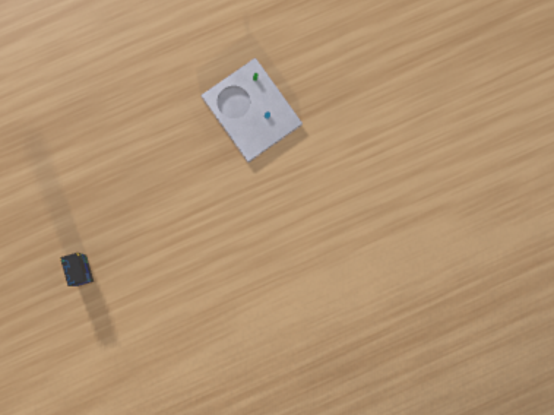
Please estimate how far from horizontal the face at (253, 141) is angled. 0°
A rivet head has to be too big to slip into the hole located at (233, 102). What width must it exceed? 3.0 centimeters
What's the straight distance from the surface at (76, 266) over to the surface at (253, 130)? 20.0 centimeters
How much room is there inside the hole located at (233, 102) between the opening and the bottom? 1.1 centimeters
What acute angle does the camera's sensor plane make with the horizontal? 6°
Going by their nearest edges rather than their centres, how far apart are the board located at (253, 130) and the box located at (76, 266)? 16.6 centimeters
